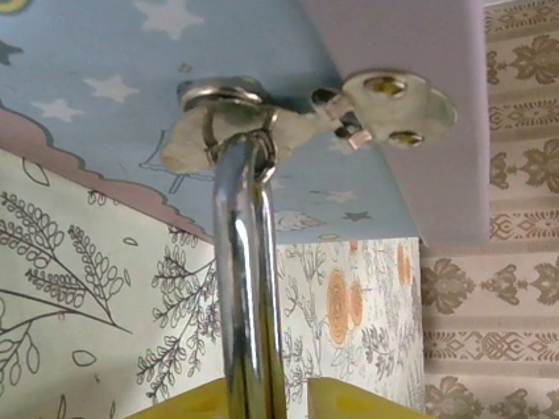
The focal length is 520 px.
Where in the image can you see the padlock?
[245, 294]

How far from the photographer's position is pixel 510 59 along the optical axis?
670 mm

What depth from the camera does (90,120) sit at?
0.237 feet

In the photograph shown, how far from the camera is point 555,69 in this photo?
64.8 cm

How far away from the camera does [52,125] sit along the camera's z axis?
0.248 ft

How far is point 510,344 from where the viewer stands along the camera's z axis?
1.946 feet

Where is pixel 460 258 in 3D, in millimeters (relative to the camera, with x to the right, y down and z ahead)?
(223, 61, 637)

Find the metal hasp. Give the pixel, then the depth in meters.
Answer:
[226, 99], 0.061 meters

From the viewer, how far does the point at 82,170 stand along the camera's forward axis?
0.305 ft

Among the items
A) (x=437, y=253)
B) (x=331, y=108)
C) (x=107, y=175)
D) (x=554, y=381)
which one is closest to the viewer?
(x=331, y=108)

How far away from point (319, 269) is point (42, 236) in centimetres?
16.6

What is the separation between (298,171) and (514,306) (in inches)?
23.38

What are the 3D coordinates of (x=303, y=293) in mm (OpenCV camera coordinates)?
(10, 36, 221)

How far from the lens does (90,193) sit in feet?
0.342

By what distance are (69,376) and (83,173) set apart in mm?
38

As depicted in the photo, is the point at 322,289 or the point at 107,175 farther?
the point at 322,289

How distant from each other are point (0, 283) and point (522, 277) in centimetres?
62.3

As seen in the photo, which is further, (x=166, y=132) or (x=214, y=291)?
(x=214, y=291)

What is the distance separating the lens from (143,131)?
0.075 m
